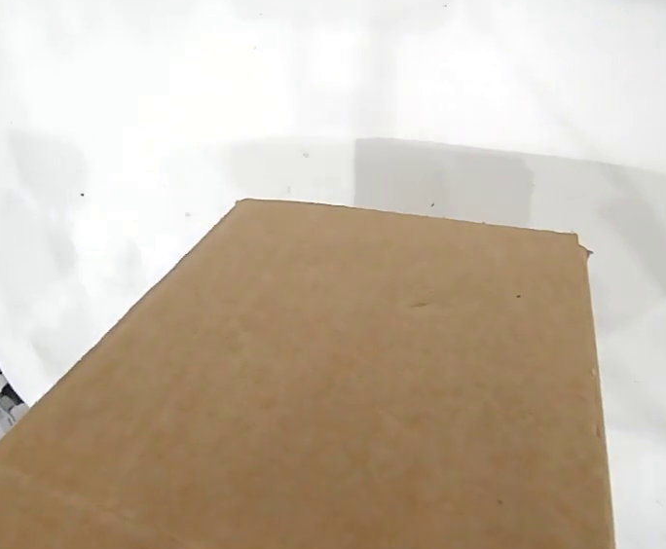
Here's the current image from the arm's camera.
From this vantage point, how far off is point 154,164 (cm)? roughly 20.8 cm
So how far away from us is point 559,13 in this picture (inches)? roughly 4.5 in
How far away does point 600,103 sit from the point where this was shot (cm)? roughly 11.8 cm
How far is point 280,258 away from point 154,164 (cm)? roughly 13.5 cm
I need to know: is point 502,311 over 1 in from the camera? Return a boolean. true
